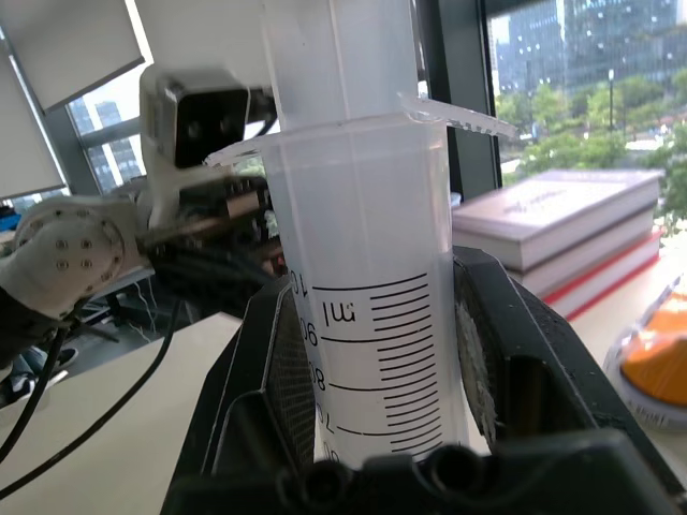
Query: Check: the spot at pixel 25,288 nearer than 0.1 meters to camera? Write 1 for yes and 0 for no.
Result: 0
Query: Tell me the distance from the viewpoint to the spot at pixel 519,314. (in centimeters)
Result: Approx. 6.8 centimeters.
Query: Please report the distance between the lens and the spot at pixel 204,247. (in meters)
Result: Approx. 0.194 meters.
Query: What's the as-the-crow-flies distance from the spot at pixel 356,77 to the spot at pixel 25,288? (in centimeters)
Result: Approx. 25.0 centimeters.
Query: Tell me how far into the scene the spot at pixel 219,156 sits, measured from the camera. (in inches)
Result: Approx. 3.5 inches.
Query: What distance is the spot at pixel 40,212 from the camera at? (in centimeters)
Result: Approx. 24.2 centimeters.
